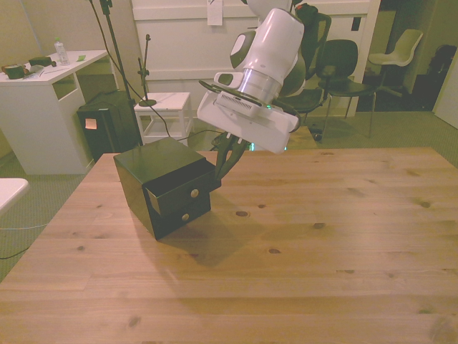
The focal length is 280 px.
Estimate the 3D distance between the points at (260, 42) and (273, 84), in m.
0.079
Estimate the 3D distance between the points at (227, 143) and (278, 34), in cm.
22.2
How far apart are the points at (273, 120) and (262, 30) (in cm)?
16.9
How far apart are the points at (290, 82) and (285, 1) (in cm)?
22.2
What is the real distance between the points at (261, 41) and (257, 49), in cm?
1.6
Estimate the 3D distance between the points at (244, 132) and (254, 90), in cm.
8.1
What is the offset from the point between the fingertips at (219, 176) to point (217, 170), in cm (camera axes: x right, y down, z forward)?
-0.3, -1.2, -1.1
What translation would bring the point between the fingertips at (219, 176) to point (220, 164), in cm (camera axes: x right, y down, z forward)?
0.3, -2.5, -1.3
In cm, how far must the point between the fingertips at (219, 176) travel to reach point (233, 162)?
4.3
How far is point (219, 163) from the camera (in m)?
0.574
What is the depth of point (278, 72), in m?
0.520
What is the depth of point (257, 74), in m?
0.514
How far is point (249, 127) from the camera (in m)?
0.544
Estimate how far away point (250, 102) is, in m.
0.533
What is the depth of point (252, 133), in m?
0.541
